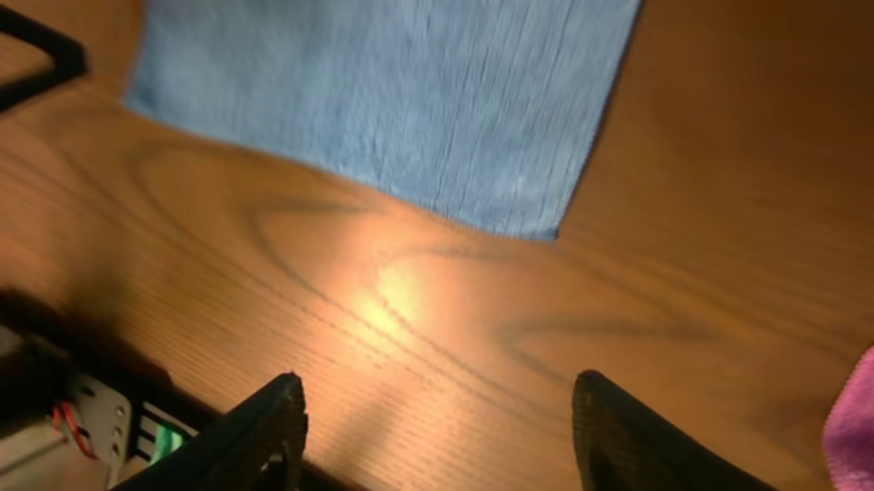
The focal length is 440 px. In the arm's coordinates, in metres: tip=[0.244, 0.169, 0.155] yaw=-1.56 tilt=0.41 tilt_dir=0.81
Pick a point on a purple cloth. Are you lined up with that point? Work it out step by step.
Purple cloth: pixel (848, 434)
Spot straight below the gripper: (522, 263)
Error right in the image ≈ 0.158 m
Error up in the image ≈ -0.072 m
Image right, in the arm's axes = (cos(yaw), sin(yaw)) = (cos(-1.56), sin(-1.56)) = (0.011, -1.000)
Image up, in the arm's axes = (-sin(yaw), cos(yaw)) = (1.000, 0.011)
Move = error right × image right + error up × image up = 0.158 × (0.011, -1.000) + (-0.072) × (1.000, 0.011) = (-0.070, -0.159) m
Target = tip + move = (0.244, 0.169) + (-0.070, -0.159) = (0.174, 0.010) m
Length of the move = √((-0.070)² + (-0.159)²) = 0.174 m
Lined up (within 0.02 m)? 0.174 ≥ 0.02, so no
